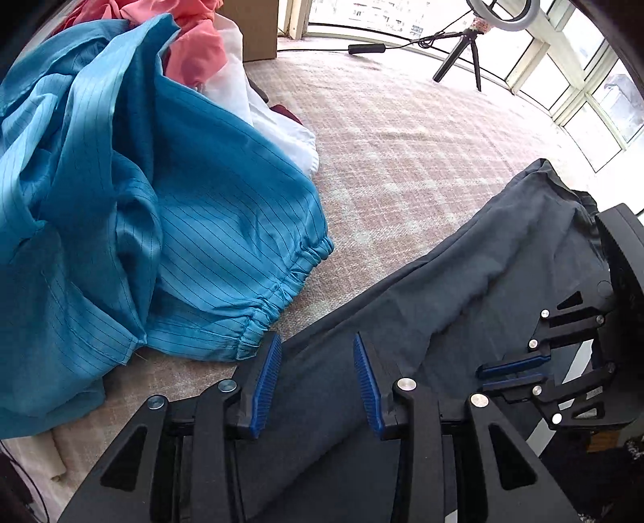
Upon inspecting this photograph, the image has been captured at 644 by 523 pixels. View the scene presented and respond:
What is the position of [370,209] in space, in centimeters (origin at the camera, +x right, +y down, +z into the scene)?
(5.1, -5.9, 23.6)

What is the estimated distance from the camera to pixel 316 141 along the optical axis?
9.97 inches

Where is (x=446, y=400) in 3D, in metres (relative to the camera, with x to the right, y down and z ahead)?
(0.043, 0.044, 0.067)

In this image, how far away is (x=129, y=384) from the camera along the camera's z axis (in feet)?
0.435

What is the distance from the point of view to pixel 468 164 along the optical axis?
1.059 feet

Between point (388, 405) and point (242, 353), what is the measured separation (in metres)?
0.110

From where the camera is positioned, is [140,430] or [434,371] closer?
[140,430]

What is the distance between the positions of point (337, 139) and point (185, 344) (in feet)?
0.857

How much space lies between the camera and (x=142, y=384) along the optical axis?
0.136 meters

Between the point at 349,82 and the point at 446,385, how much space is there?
0.455 m

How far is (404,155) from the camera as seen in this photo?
0.934 ft

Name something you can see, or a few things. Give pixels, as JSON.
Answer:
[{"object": "tripod", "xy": [455, 54]}, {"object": "cardboard box", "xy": [257, 28]}, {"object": "crumpled blue striped garment", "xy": [160, 200]}, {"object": "dark grey garment", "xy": [462, 281]}]

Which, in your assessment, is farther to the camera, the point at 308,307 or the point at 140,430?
the point at 308,307

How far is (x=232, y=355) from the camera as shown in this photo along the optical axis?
0.497 ft

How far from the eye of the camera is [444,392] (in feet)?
0.563

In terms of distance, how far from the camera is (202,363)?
0.154 metres

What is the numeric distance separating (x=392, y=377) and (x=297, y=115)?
0.304 m

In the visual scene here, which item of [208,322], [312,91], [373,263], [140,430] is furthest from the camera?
[312,91]
